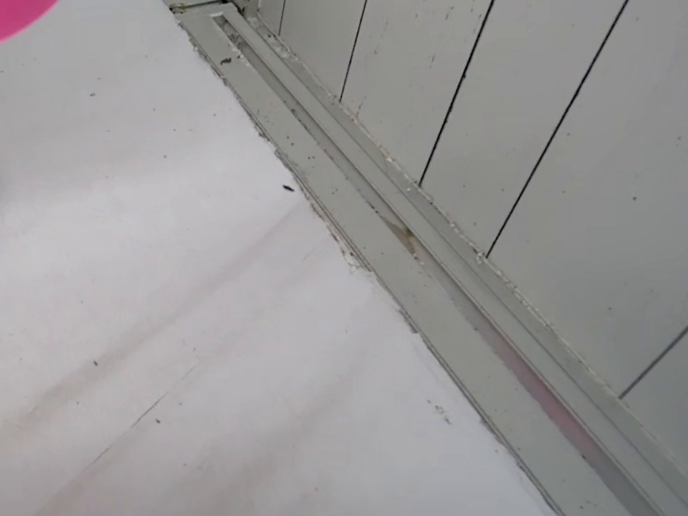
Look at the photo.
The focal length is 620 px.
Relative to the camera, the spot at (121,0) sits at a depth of 39 cm.
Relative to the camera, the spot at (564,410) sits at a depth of 24 cm.
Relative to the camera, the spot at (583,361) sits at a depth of 30 cm.
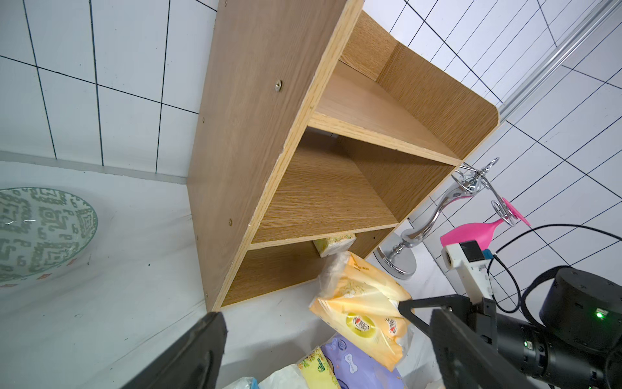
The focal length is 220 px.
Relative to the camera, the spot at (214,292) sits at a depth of 29 cm.
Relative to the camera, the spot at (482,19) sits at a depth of 47 cm.
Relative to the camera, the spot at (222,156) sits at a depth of 27 cm.
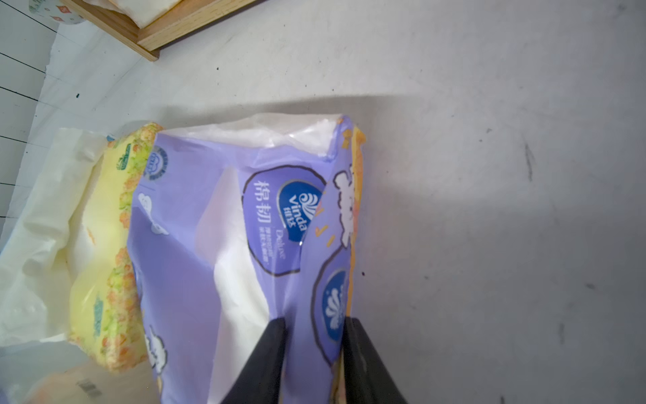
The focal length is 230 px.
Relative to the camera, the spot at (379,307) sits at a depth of 10 cm.
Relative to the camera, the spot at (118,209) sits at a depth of 13 cm.
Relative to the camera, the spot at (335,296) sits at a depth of 8 cm.
